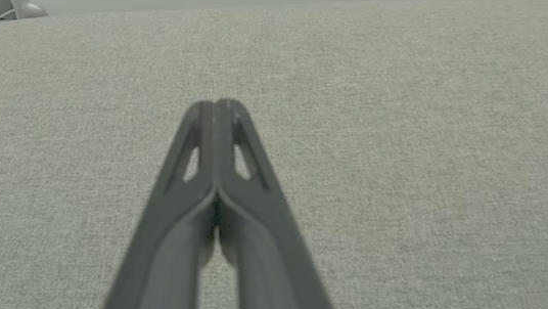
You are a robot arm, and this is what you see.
In camera coordinates, the surface at <511, 245> has a depth of 26.5 centimeters.
The surface at <338, 269> has a depth from the camera of 25.4 centimeters.
For the surface at <87, 269> versus the surface at <40, 85>, the deeper object is the surface at <40, 85>.
The range offset of the surface at <546, 180> beyond the surface at <77, 292> is 5.2 centimeters.
The surface at <28, 148> is at a depth of 30.4 centimeters.
